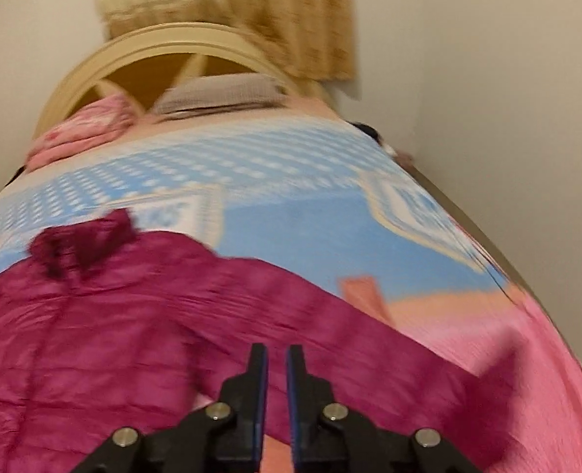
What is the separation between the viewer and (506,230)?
1.173m

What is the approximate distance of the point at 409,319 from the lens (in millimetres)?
322

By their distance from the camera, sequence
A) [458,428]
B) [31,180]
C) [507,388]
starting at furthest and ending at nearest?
[31,180], [507,388], [458,428]

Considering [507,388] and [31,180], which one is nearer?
[507,388]

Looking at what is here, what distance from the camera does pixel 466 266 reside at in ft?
1.341

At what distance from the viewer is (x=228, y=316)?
30.0 centimetres

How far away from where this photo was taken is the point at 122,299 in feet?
1.082

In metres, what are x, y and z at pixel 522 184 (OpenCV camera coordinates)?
(1.014, -0.267, 1.027)

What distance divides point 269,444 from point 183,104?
4.580 ft

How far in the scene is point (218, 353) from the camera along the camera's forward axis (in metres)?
0.265

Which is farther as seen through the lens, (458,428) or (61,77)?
(61,77)

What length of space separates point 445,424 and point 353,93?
1.823m

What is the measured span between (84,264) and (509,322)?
602 millimetres

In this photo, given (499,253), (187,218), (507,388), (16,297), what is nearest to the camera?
(507,388)

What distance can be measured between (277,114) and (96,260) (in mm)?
1005

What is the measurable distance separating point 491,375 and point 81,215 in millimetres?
788

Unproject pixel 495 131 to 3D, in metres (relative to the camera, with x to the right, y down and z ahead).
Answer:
(0.961, -0.528, 1.122)

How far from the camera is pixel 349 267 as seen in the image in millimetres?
398

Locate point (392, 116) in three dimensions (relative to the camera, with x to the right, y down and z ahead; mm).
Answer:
(654, -793, 1775)

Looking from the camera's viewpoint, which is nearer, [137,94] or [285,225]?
[285,225]

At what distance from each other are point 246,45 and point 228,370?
164.1 cm

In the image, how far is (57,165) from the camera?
1.010 metres

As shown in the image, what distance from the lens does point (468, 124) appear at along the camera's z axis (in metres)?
1.305
